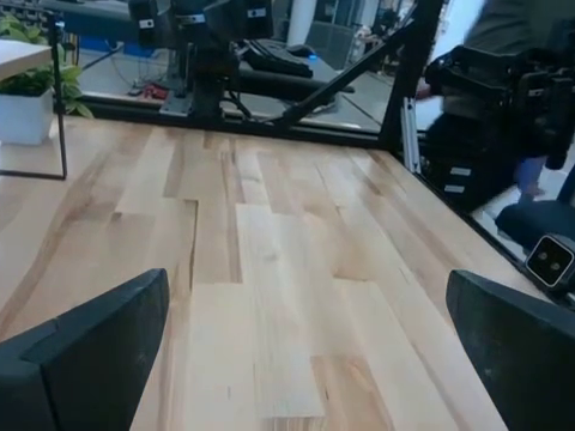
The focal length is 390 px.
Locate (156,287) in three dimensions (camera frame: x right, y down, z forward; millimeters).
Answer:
(-33, 18, 95)

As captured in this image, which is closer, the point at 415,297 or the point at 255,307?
the point at 255,307

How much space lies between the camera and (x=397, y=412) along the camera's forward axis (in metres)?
0.275

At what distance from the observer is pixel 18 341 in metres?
0.063

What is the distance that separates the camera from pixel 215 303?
332 millimetres

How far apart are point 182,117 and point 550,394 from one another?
0.699m

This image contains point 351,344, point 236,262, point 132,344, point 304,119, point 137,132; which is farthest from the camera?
point 304,119

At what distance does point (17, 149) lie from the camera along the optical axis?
49.8cm

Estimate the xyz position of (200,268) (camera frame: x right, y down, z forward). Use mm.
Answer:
(-83, 51, 368)

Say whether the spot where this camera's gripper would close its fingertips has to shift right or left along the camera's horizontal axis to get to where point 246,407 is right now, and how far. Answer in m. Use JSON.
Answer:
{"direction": "left", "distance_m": 0.034}

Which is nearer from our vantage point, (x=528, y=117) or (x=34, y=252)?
(x=34, y=252)

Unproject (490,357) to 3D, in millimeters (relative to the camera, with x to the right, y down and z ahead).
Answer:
(47, 33, 90)

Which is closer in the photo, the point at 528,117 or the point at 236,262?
the point at 236,262

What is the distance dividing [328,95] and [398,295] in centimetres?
47.8

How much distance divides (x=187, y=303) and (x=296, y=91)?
2.439ft

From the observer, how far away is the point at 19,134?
514 millimetres

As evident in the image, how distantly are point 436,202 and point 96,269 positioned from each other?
0.476 metres

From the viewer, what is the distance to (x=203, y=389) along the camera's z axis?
259mm

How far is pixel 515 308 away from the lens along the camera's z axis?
8.2 centimetres

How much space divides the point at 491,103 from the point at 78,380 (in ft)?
2.997

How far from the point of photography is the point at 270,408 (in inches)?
10.18

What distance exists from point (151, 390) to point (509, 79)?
890mm

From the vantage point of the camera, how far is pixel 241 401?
0.258 meters

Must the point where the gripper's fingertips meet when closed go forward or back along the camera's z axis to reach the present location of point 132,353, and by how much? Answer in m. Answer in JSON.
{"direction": "back", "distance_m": 0.027}

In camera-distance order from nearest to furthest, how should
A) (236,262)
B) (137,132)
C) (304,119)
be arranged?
(236,262), (137,132), (304,119)

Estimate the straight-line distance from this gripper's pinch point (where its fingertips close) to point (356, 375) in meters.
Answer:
0.219

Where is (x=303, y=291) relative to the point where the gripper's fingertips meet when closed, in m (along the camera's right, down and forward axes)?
(0.008, 0.052, 0.260)
